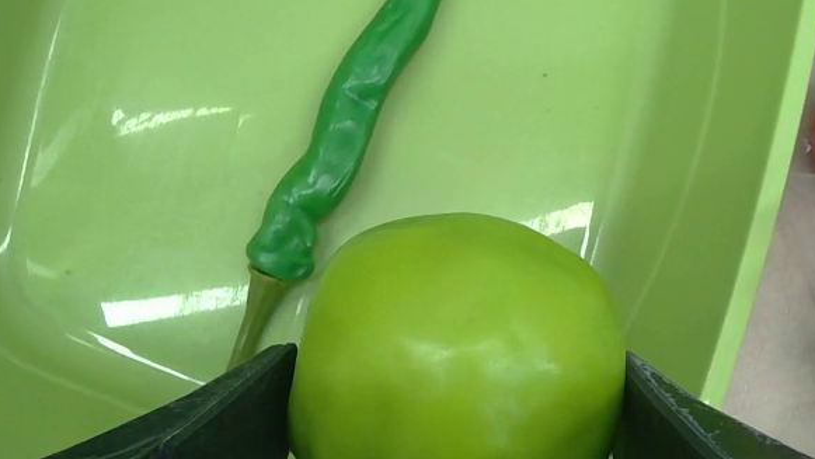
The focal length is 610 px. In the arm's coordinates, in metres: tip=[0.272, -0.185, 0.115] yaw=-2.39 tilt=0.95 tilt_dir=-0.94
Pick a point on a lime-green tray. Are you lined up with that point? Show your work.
Lime-green tray: at (114, 49)
Going straight down, the gripper lands at: (453, 359)
Gap right in the image ≈ -0.121 m
Gap up in the image ≈ 0.111 m
Image right, in the arm's axes = (cos(yaw), sin(yaw)) = (cos(-2.39), sin(-2.39)) = (-0.731, -0.683)
Image up, in the arm's axes = (-sin(yaw), cos(yaw)) = (0.683, -0.731)
Move = gap right × image right + gap up × image up = -0.121 × (-0.731, -0.683) + 0.111 × (0.683, -0.731) = (0.164, 0.002) m
Target = tip + move = (0.272, -0.185) + (0.164, 0.002) = (0.436, -0.183) m
Distance to move = √(0.164² + 0.002²) = 0.164 m
Lined up (within 0.02 m)? 0.164 ≥ 0.02, so no
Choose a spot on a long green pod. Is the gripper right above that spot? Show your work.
Long green pod: at (316, 183)
Going straight down, the gripper lands at: (453, 359)
Gap right in the image ≈ -0.042 m
Gap up in the image ≈ 0.059 m
Image right, in the arm's axes = (cos(yaw), sin(yaw)) = (cos(-2.39), sin(-2.39)) = (-0.731, -0.683)
Image up, in the arm's axes = (-sin(yaw), cos(yaw)) = (0.683, -0.731)
Move = gap right × image right + gap up × image up = -0.042 × (-0.731, -0.683) + 0.059 × (0.683, -0.731) = (0.071, -0.014) m
Target = tip + move = (0.272, -0.185) + (0.071, -0.014) = (0.343, -0.199) m
Distance to move = √(0.071² + (-0.014)²) = 0.072 m
Lined up (within 0.02 m)? 0.072 ≥ 0.02, so no
